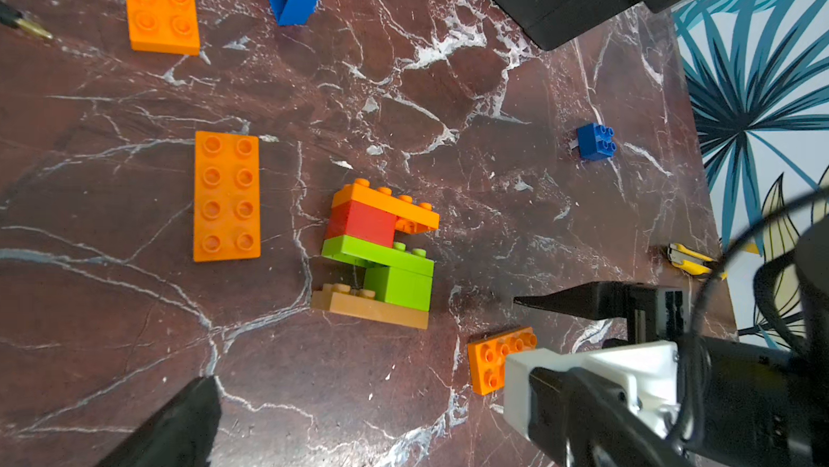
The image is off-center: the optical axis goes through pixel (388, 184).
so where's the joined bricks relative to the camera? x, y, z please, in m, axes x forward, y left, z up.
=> (0.206, 0.004, -0.037)
